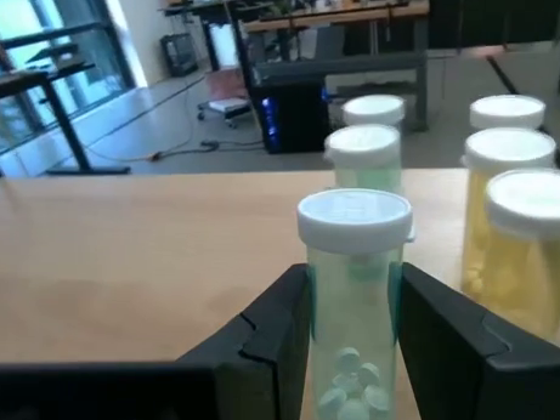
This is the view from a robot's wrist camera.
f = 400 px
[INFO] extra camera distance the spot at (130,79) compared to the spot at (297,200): 448.9 cm
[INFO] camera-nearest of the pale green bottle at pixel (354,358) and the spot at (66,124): the pale green bottle at pixel (354,358)
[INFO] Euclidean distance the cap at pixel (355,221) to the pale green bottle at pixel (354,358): 3.7 cm
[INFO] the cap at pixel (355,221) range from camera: 8.5 cm
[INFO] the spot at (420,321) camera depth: 8.0 cm
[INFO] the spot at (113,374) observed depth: 3.6 cm
